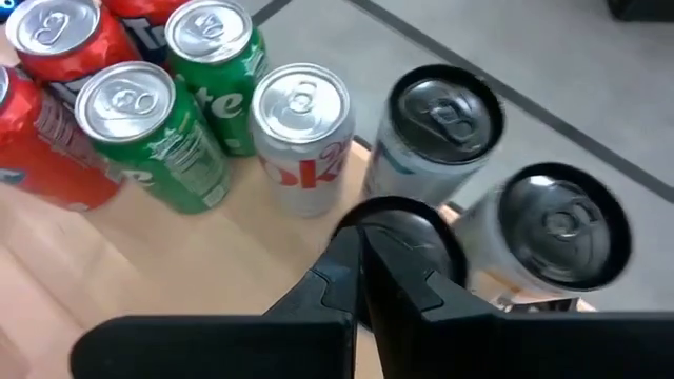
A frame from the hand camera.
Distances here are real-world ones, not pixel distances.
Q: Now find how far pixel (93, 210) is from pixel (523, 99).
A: 1689 mm.
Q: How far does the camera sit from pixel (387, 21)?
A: 1696 mm.
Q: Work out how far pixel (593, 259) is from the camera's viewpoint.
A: 135 mm.
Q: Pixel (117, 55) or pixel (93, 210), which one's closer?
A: Pixel (117, 55).
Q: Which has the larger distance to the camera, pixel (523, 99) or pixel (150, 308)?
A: Pixel (523, 99).
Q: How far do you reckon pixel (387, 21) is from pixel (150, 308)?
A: 1687 mm.
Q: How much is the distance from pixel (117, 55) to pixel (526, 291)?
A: 273 mm.
